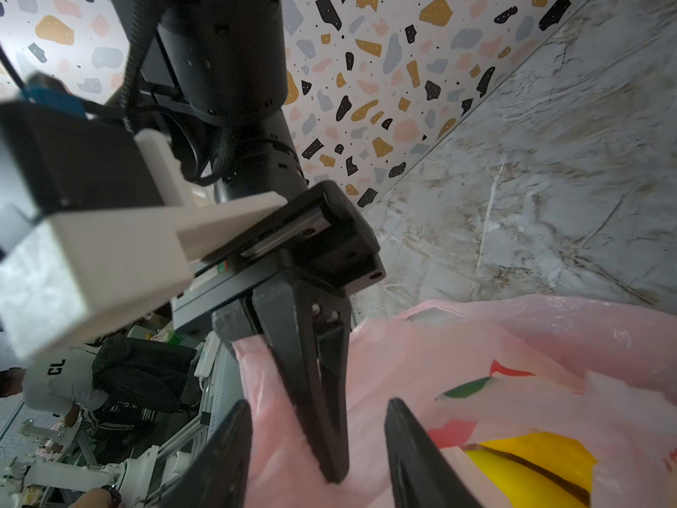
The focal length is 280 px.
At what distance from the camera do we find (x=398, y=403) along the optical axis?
0.09 metres

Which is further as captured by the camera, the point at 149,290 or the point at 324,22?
the point at 324,22

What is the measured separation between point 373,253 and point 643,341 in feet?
0.99

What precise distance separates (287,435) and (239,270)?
0.212 ft

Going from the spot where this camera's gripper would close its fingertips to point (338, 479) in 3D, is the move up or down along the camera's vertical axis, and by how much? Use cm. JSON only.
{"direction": "down", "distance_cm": 2.9}

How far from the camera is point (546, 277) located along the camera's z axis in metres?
0.36

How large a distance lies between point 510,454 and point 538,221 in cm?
27.1

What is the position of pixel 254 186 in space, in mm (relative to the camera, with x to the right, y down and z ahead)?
(-45, -33, 145)

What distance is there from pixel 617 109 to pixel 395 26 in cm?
38.5

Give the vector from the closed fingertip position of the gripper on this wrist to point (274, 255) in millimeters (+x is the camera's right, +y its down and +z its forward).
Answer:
(-21, -49, 23)

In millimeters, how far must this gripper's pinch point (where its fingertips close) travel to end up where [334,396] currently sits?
34

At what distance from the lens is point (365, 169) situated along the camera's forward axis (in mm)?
725

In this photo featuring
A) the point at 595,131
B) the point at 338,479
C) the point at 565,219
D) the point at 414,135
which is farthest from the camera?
the point at 414,135

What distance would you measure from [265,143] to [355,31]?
533 millimetres

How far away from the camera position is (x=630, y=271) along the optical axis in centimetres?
31.1

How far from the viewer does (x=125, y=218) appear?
60mm

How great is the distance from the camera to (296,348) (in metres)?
0.11

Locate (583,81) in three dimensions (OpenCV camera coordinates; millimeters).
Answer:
(364, -241, 450)

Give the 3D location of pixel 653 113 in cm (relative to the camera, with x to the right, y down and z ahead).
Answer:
(37.4, -15.6, 36.5)

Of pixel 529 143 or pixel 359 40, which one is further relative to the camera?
pixel 359 40

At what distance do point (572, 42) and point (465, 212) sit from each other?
318mm

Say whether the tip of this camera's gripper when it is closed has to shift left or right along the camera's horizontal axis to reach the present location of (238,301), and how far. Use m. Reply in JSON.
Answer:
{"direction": "left", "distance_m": 0.036}

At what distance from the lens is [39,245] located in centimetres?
4.9

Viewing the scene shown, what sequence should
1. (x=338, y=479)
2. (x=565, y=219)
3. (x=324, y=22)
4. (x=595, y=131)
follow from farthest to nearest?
(x=324, y=22)
(x=595, y=131)
(x=565, y=219)
(x=338, y=479)

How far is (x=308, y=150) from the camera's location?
2.214 ft

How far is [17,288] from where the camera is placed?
51 millimetres
